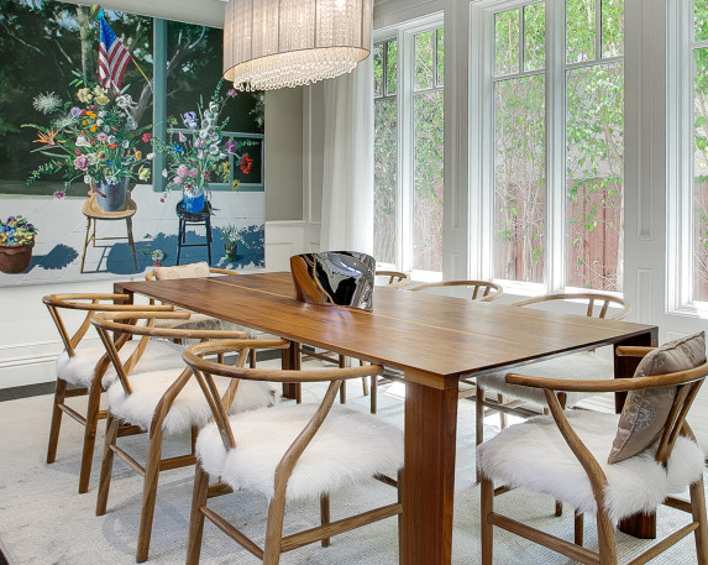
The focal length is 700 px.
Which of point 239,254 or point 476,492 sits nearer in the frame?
point 476,492

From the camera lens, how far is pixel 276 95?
215 inches

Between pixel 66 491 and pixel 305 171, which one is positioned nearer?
pixel 66 491

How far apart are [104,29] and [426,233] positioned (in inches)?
102

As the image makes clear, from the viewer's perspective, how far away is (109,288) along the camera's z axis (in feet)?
15.7

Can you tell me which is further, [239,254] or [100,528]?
[239,254]

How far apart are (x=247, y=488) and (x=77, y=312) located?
134 inches

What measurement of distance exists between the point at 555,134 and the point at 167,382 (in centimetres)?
254

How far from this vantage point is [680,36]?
3269 millimetres

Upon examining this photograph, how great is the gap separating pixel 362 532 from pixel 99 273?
2906mm

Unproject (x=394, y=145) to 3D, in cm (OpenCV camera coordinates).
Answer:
(30, -101, 500)

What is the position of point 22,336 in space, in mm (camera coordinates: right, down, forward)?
(-2121, 333, 4549)

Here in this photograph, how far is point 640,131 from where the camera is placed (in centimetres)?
337

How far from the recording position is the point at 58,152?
4.44 metres

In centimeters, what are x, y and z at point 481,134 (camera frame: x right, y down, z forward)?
(80, -93, 426)

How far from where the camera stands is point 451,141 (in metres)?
4.39

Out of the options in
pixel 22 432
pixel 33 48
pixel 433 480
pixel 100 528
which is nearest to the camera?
pixel 433 480

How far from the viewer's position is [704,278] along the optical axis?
336 centimetres

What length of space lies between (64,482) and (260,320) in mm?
1183

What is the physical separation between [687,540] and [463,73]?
2.86 m

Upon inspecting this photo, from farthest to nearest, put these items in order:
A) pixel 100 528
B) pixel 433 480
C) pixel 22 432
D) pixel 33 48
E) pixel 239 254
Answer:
pixel 239 254 > pixel 33 48 > pixel 22 432 > pixel 100 528 > pixel 433 480

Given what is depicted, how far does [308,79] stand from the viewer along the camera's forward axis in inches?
126

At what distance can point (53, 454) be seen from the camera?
317 cm
